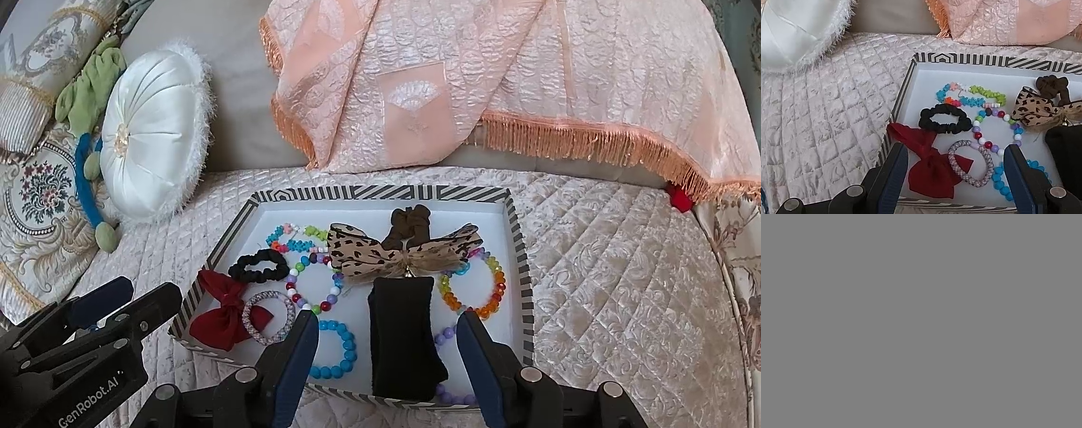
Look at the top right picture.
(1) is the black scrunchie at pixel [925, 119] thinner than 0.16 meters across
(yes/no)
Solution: yes
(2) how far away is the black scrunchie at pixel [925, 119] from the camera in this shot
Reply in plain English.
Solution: 0.273 meters or so.
